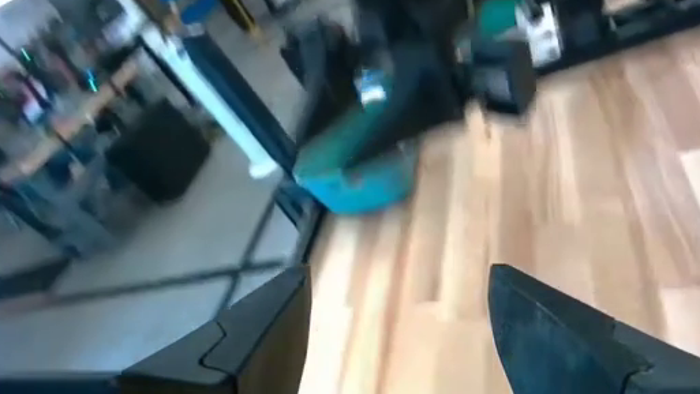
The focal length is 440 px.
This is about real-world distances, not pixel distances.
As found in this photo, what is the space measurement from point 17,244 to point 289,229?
3.611 metres

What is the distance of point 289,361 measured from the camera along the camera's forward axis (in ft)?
0.274

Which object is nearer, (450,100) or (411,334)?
(450,100)

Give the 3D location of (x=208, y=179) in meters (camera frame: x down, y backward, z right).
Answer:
(-0.131, -3.352, -1.059)

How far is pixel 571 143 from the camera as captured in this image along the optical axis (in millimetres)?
473

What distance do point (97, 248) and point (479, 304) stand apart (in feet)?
12.558

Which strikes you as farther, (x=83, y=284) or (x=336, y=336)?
(x=83, y=284)

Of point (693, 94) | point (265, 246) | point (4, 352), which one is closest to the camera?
point (693, 94)

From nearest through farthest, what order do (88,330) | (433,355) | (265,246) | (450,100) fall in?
(450,100), (433,355), (265,246), (88,330)

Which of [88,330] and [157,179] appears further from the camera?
[157,179]

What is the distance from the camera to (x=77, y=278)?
3.349m

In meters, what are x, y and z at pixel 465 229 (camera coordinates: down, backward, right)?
(0.035, -0.467, 0.124)

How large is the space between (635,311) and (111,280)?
3.289 m

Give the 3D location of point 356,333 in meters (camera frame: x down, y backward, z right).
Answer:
(0.139, -0.446, 0.007)

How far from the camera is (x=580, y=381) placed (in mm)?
68

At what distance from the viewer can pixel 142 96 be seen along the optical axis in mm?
3945

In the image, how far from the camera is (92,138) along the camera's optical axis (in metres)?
3.533

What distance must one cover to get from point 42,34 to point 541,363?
447.5cm

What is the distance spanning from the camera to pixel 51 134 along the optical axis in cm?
325.1

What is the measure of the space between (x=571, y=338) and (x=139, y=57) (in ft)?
14.759

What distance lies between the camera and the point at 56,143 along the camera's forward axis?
3230 millimetres

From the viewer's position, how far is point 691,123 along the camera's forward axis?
0.410 m

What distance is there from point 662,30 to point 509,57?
1.431 ft
